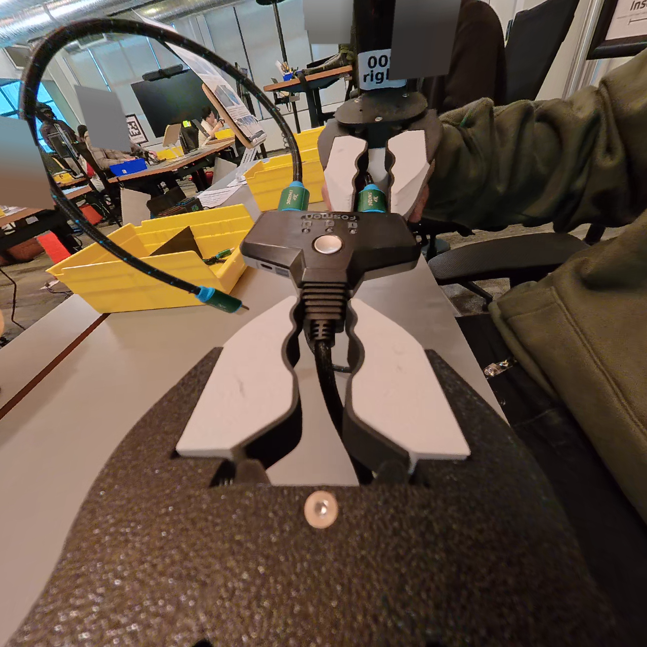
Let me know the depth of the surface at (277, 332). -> 10.1 cm.
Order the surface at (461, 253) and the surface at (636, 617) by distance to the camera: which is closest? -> The surface at (636, 617) is closest.
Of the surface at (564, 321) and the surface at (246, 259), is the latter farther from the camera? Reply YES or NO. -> NO
